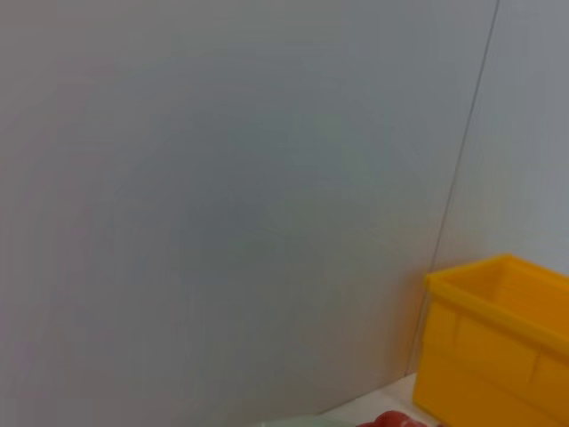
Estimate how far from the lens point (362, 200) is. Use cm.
38.4 cm
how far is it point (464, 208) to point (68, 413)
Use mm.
356 mm
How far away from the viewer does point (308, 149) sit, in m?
0.335 m
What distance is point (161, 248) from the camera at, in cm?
29.1 cm
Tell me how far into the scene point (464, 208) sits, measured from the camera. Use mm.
484 mm
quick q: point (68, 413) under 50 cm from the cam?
Yes
